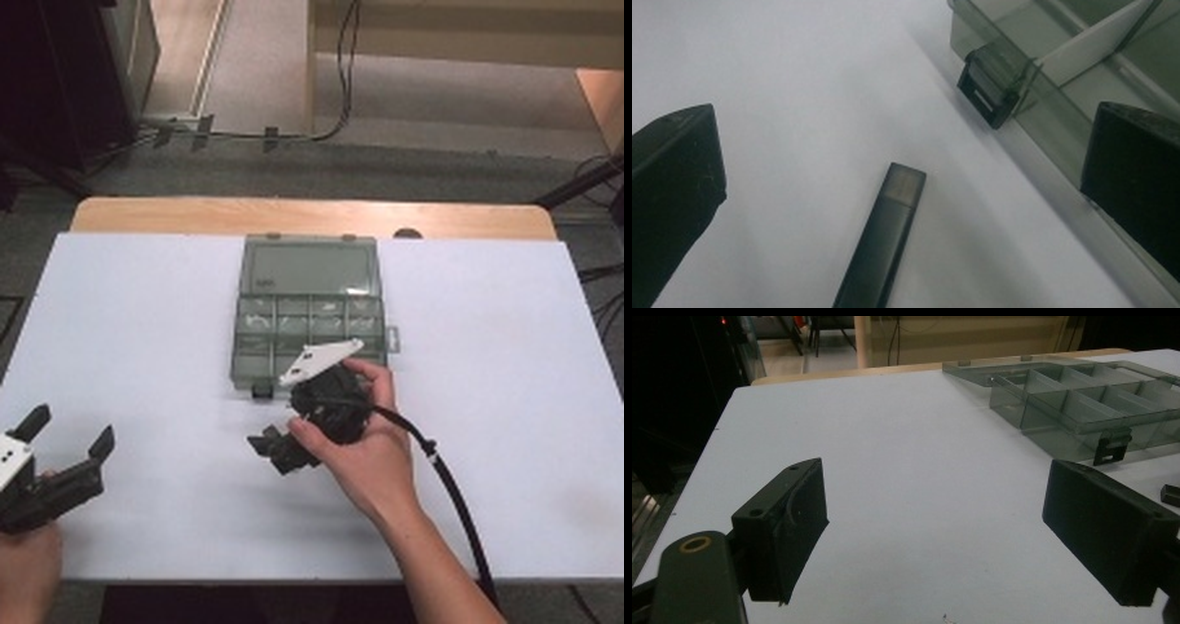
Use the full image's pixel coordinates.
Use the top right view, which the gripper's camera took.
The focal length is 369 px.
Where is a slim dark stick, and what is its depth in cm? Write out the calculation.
Position in the image: (881, 253)
Opposite edges: (860, 237), (903, 251)
Apparent span = √((903 − 860)² + (251 − 237)²) = 45 px
True span ≈ 1.7 cm
Depth = focal length × true span ÷ apparent span = 369 × 1.7 ÷ 45 = 13.9 cm
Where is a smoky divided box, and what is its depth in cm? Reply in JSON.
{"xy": [1102, 48], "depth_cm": 15.7}
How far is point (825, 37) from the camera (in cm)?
19.5
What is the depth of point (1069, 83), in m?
0.169
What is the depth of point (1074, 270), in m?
0.137
